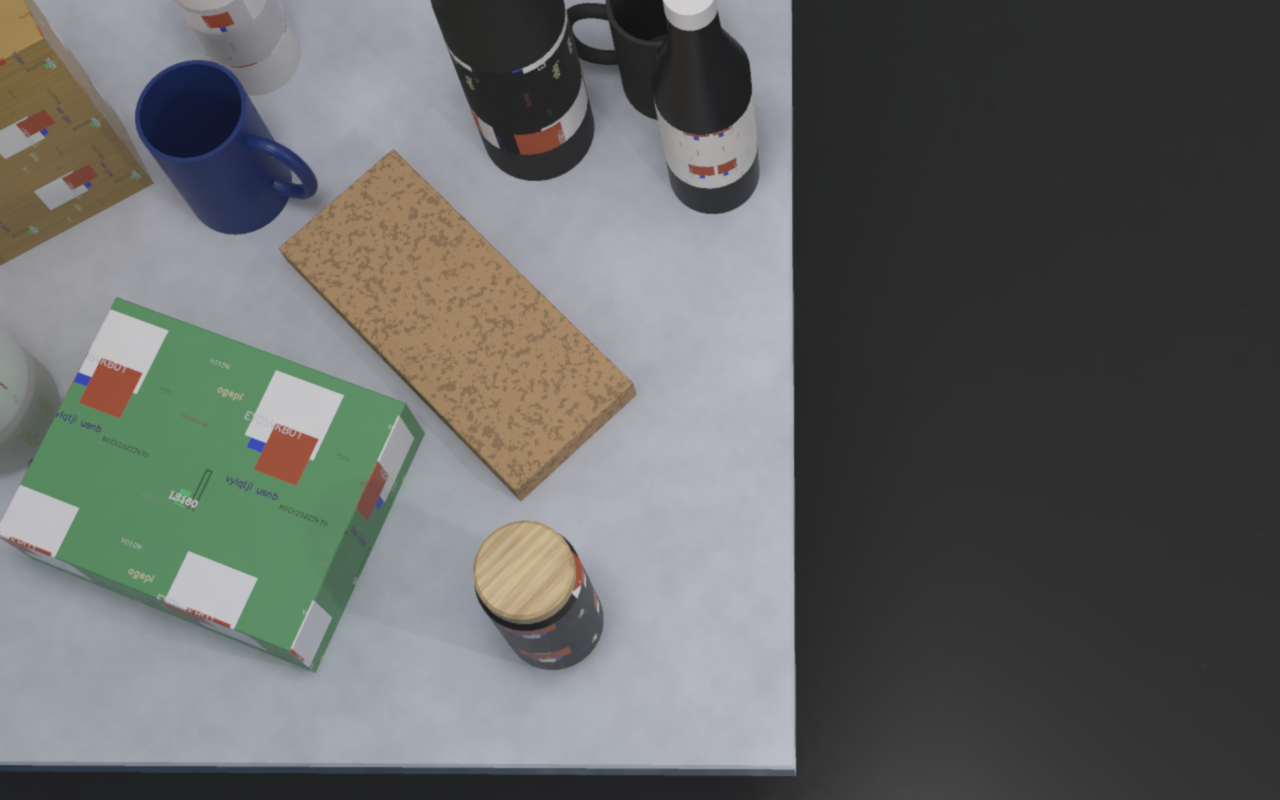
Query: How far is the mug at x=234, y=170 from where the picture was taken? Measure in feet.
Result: 4.2 feet
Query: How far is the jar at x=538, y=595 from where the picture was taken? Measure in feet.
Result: 3.6 feet
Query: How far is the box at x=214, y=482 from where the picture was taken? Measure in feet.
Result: 4.0 feet
